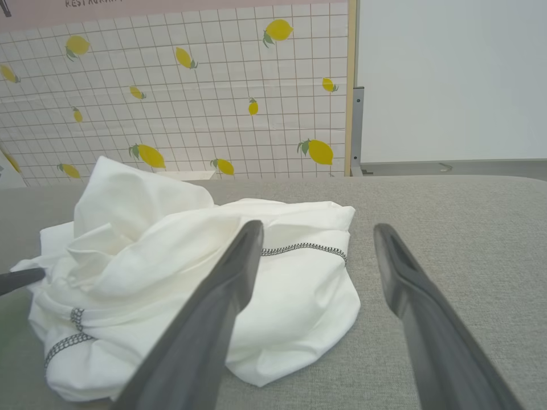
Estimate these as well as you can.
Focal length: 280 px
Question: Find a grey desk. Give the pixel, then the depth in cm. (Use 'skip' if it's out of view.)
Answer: (x=485, y=238), 27.7 centimetres

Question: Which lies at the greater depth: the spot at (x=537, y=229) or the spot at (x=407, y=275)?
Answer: The spot at (x=537, y=229)

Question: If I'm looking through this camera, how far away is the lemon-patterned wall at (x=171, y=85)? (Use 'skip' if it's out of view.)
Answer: 88.4 centimetres

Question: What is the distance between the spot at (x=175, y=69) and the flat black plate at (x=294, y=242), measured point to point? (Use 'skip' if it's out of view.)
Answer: skip

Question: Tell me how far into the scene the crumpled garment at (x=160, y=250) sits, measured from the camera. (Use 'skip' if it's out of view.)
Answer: 19.7 centimetres

